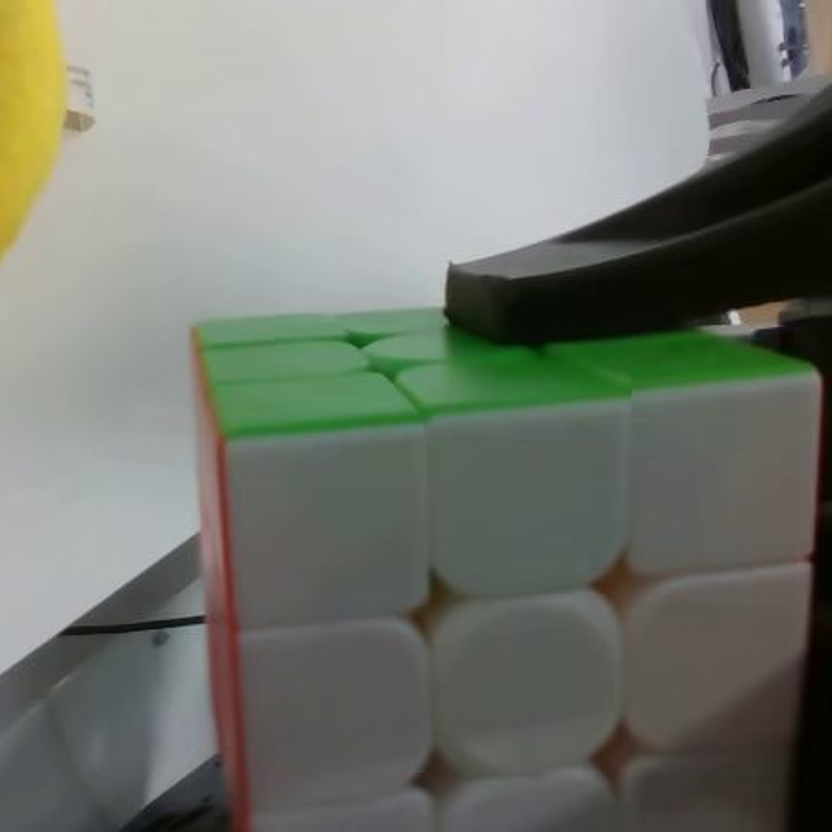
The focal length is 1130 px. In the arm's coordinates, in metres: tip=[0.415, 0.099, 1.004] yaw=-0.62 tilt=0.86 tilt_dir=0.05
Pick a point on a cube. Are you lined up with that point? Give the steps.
Cube: pixel (519, 613)
Going straight down, the gripper lands at: (315, 711)
Offset right in the picture ≈ 0.007 m
Offset up in the picture ≈ 0.010 m
Picture right, in the arm's axes = (cos(yaw), sin(yaw)) = (cos(-0.62), sin(-0.62)) = (0.814, -0.581)
Picture up, in the arm's axes = (-sin(yaw), cos(yaw)) = (0.581, 0.814)
Move = offset right × picture right + offset up × picture up = 0.007 × (0.814, -0.581) + 0.010 × (0.581, 0.814) = (0.012, 0.004) m
Goal = tip + move = (0.415, 0.099) + (0.012, 0.004) = (0.427, 0.103) m
Length of the move = √(0.012² + 0.004²) = 0.013 m
Lined up (within 0.02 m)? 0.013 < 0.02, so yes
